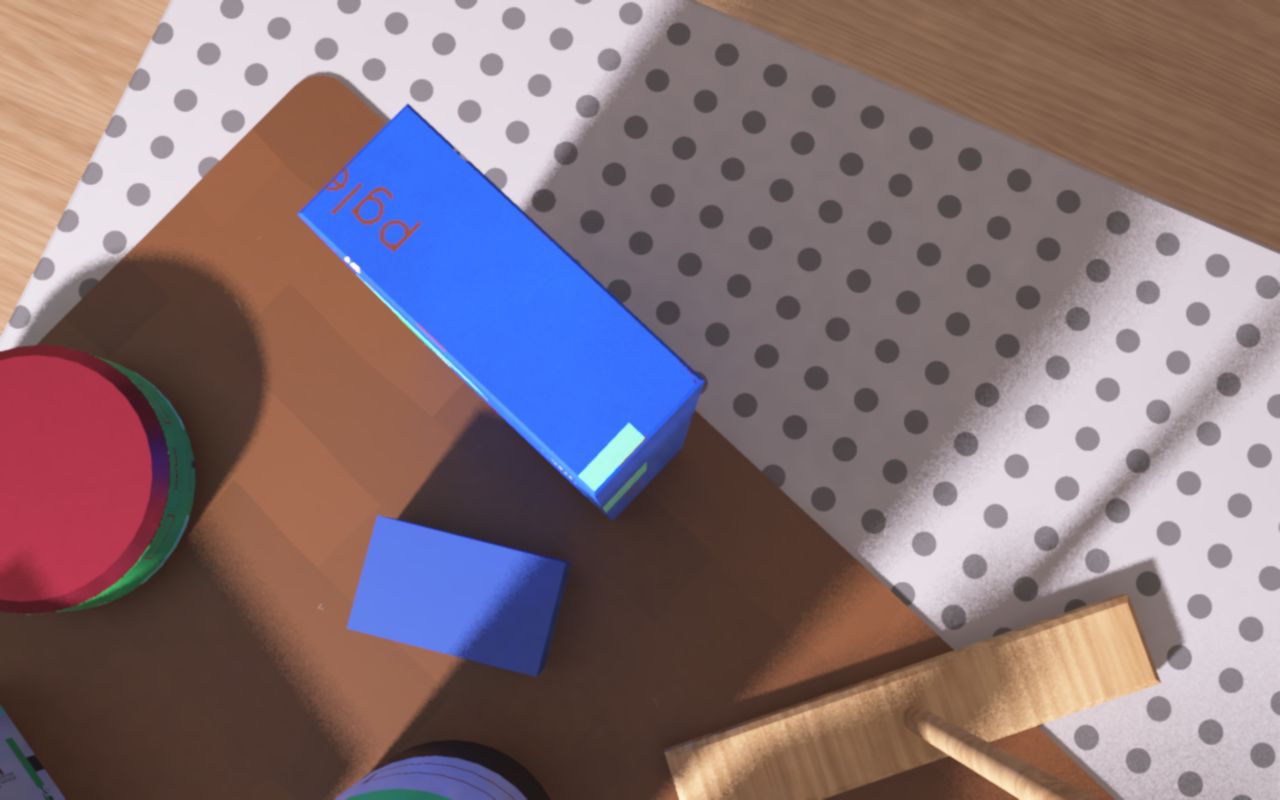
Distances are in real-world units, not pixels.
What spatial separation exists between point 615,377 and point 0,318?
3.991 ft

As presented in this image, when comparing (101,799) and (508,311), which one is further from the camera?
(101,799)

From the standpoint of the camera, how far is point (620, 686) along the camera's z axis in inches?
18.33

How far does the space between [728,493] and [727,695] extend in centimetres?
6.7

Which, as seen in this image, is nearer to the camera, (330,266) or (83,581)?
(83,581)

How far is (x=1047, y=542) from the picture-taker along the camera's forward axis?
1.551 feet

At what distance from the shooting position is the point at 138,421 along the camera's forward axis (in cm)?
44.1

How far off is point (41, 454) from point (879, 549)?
0.272 meters

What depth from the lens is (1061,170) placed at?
48.7 centimetres

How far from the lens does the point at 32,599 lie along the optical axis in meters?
0.434

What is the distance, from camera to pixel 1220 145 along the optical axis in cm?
136.6

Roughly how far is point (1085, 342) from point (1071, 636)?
0.100 meters

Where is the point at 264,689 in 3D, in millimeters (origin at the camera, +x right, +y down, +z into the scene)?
(-124, 96, 466)

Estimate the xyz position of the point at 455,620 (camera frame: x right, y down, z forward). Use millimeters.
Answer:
(-57, 68, 434)

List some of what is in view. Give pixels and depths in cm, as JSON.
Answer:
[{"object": "box", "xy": [509, 310], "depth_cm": 29.9}]

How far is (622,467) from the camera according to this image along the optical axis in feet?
0.973

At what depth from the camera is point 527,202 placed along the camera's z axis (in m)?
0.486

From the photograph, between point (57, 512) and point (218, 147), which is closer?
point (57, 512)
